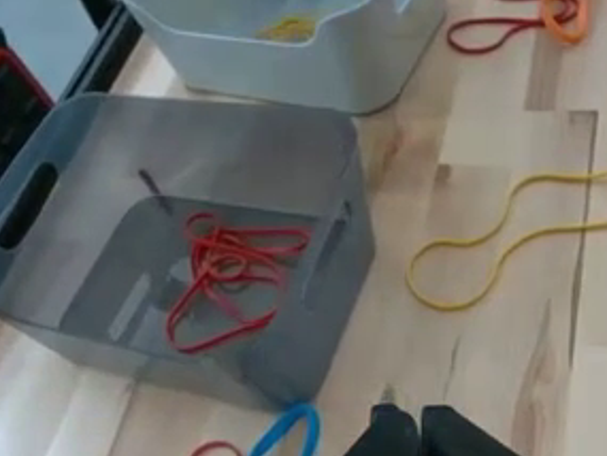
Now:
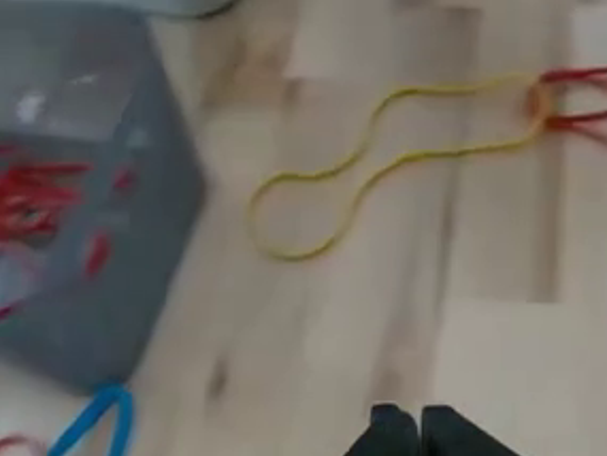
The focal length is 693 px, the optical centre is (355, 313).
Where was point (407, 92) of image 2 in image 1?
[539, 178]
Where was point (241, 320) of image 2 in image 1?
[404, 357]
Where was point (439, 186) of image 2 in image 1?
[569, 255]
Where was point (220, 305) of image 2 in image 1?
[386, 345]
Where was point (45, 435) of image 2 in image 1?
[244, 442]
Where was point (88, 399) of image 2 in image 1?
[279, 414]
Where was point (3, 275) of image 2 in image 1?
[206, 315]
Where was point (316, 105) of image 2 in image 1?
[463, 187]
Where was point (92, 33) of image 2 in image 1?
[301, 129]
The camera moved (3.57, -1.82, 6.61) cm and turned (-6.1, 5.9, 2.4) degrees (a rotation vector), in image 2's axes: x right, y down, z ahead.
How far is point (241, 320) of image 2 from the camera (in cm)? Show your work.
Match in image 1: (404, 357)
Lens distortion: small
With the camera's turn undone = (404, 357) rotated by (6.1, -5.9, -2.4) degrees = (333, 282)
Shift in x = 333 - 241 = 92 px
Pixels from centre = 333 - 355 = -22 px
Depth = (focal length * move right - pixels from centre * move ahead) / shift = (693 * 3.57 - (-22) * 6.61) / 92 = (2474.01 - (-145.42)) / 92 = 2619.43 / 92 = 28.5 cm
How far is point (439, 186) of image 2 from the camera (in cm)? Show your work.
Match in image 1: (569, 255)
Lens distortion: small
With the camera's turn undone = (569, 255) rotated by (6.1, -5.9, -2.4) degrees = (491, 175)
Shift in x = 491 - 439 = 52 px
Pixels from centre = 491 - 355 = 136 px
Depth = (focal length * move right - pixels from centre * move ahead) / shift = (693 * 3.57 - 136 * 6.61) / 52 = (2474.01 - 898.96) / 52 = 1575.05 / 52 = 30.3 cm
